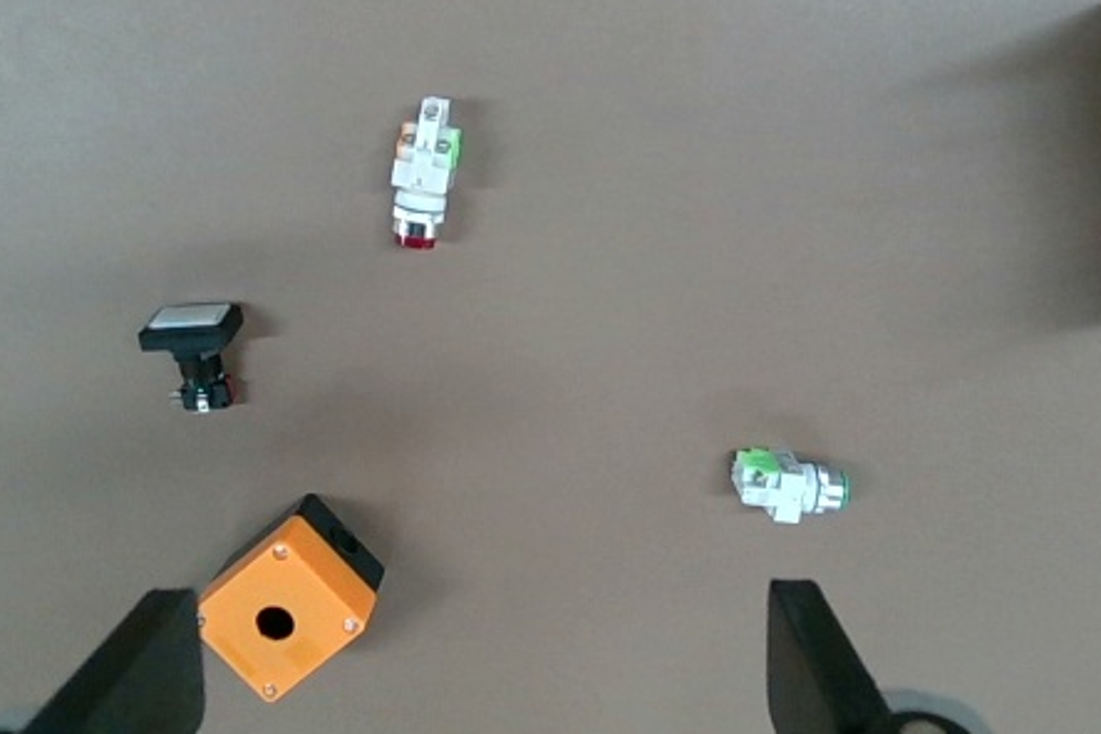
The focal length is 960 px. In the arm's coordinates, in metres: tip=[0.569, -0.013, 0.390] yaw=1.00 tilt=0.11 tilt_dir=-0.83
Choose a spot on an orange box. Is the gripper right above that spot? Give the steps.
Orange box: pixel (283, 606)
Going straight down, the gripper lands at: (552, 218)
Offset right in the image ~ -0.150 m
Offset up in the image ~ -0.202 m
Image right, in the arm's axes = (cos(yaw), sin(yaw)) = (cos(1.00), sin(1.00)) = (0.540, 0.841)
Image up, in the arm's axes = (-sin(yaw), cos(yaw)) = (-0.841, 0.540)
Move = offset right * image right + offset up * image up = -0.150 * (0.540, 0.841) + (-0.202) * (-0.841, 0.540) = (0.089, -0.235) m
Target = tip + move = (0.569, -0.013) + (0.089, -0.235) = (0.658, -0.248) m
Distance to move = sqrt(0.089**2 + (-0.235)**2) = 0.251 m
Lined up (within 0.02 m)? 0.251 >= 0.02, so no
